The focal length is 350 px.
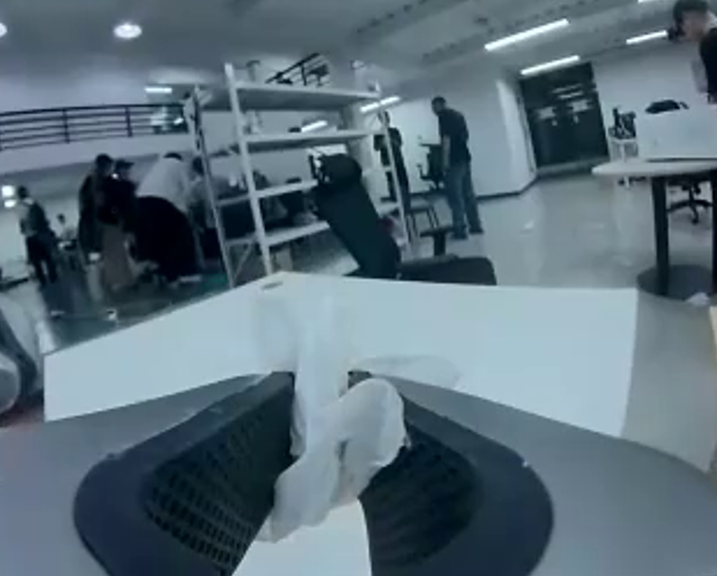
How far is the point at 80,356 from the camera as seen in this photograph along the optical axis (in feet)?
1.794

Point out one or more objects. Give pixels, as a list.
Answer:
- crumpled white tissue [337, 449]

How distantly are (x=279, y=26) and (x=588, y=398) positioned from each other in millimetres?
4349

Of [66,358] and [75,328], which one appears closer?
[66,358]

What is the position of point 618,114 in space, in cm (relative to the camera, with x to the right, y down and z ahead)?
(414.7, -244.2, 440.2)

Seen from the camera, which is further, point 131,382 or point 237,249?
point 237,249

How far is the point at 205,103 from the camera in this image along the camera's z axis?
2375 mm

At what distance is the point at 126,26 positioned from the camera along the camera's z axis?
7.874 ft

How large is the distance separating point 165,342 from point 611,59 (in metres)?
6.653

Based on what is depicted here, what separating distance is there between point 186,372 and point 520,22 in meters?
6.111

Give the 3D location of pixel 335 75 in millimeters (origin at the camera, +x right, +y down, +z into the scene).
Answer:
(-251, -2632, 3825)

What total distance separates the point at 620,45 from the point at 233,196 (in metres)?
6.076

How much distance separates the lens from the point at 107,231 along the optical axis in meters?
3.110

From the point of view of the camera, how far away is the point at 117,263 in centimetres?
325.0

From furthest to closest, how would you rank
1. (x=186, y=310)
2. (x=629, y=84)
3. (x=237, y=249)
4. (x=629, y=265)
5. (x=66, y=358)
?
1. (x=629, y=84)
2. (x=237, y=249)
3. (x=629, y=265)
4. (x=186, y=310)
5. (x=66, y=358)

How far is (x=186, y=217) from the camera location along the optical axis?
3.365m

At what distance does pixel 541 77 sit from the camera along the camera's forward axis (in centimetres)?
461.4

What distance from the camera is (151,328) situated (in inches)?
25.83
